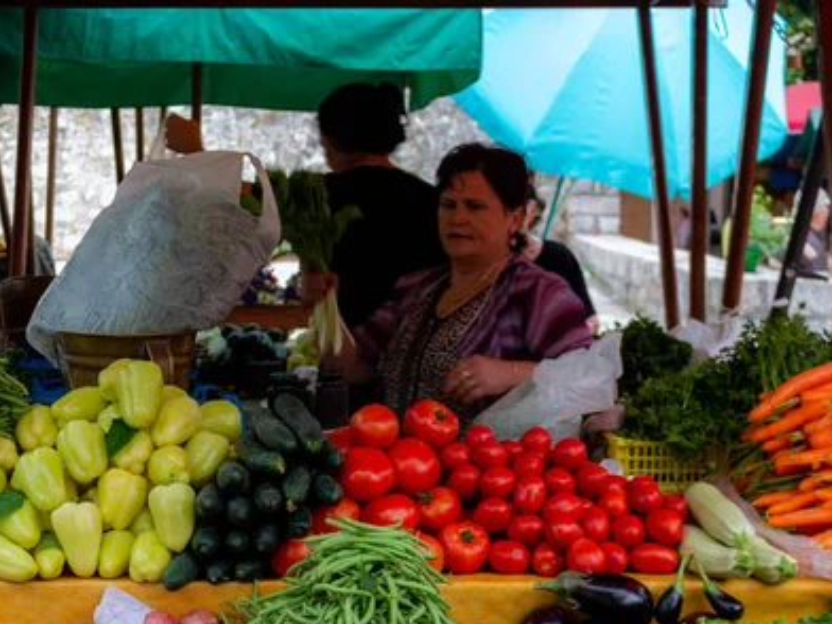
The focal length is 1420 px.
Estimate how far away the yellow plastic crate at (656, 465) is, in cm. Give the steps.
Endpoints: (605, 442), (707, 475)
Physical span ≈ 29.3 cm
Span in pixels = √((707 − 605)² + (475 − 442)²) = 107 px
Depth = focal length × physical span / span in pixels = 1420 × 29.3 / 107 = 388.8 cm
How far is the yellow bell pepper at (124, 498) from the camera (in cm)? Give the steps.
Endpoints: (120, 468), (120, 529)
Physical span ≈ 14.6 cm
Span in pixels = 529 − 468 = 61 px
Depth = focal length × physical span / span in pixels = 1420 × 14.6 / 61 = 339.9 cm
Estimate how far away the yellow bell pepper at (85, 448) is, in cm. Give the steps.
Endpoints: (82, 419), (82, 485)
Physical span ≈ 15.7 cm
Span in pixels = 485 − 419 = 66 px
Depth = focal length × physical span / span in pixels = 1420 × 15.7 / 66 = 337.8 cm
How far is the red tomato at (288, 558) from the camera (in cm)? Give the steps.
Endpoints: (272, 571), (305, 540)
Physical span ≈ 10.5 cm
Span in pixels = √((305 − 272)² + (571 − 540)²) = 45 px
Depth = focal length × physical span / span in pixels = 1420 × 10.5 / 45 = 331.3 cm
